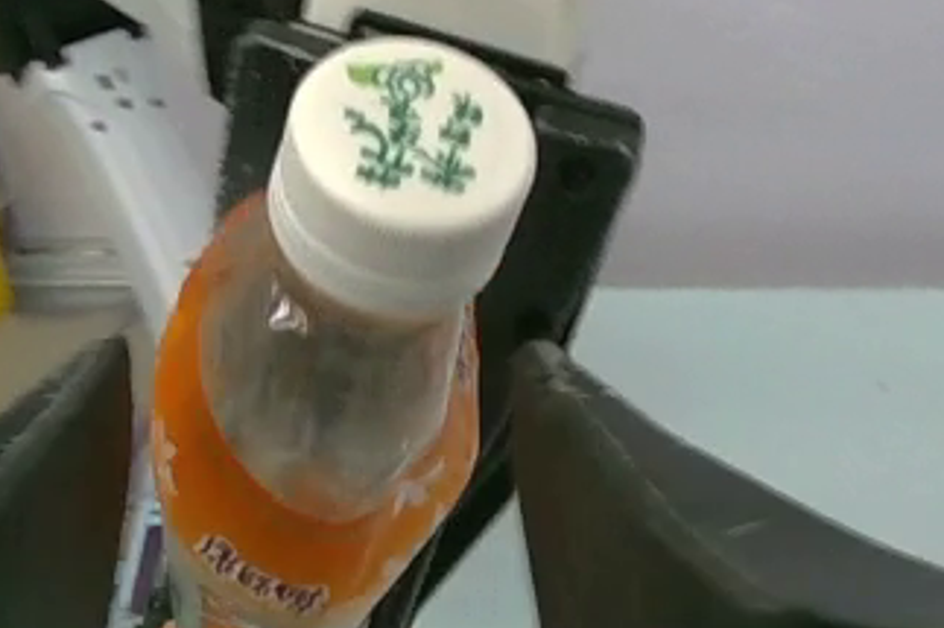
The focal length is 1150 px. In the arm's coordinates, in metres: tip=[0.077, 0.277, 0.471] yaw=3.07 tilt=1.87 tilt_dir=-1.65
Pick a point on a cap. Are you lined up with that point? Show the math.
Cap: at (404, 173)
Going straight down, the gripper lands at: (322, 358)
Error right in the picture ≈ 0.011 m
Error up in the picture ≈ -0.007 m, after correcting for the viewing angle (in raw pixels, the point is above the landing spot)
Picture right, in the arm's axes = (cos(yaw), sin(yaw)) = (cos(3.07), sin(3.07)) = (-0.997, 0.072)
Picture up, in the arm's axes = (-sin(yaw), cos(yaw)) = (-0.072, -0.997)
Move = error right × picture right + error up × picture up = 0.011 × (-0.997, 0.072) + (-0.007) × (-0.072, -0.997) = (-0.010, 0.008) m
Target = tip + move = (0.077, 0.277) + (-0.010, 0.008) = (0.067, 0.285) m
Distance to move = √((-0.010)² + 0.008²) = 0.013 m
Lined up (within 0.02 m)? 0.013 < 0.02, so yes
